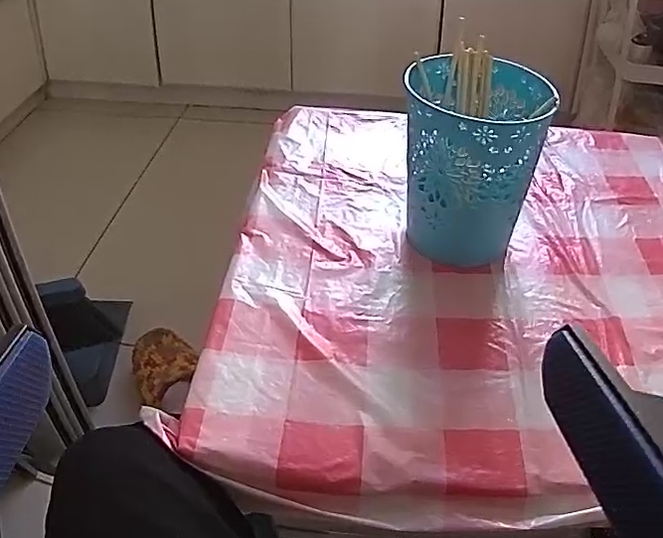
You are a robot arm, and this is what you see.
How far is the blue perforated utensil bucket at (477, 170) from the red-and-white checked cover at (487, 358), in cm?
Close to 15 centimetres.
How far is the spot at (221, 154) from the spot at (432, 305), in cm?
Close to 105 centimetres.
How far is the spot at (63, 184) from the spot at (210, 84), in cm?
Close to 48 centimetres.
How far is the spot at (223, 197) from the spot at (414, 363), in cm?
Close to 95 centimetres.
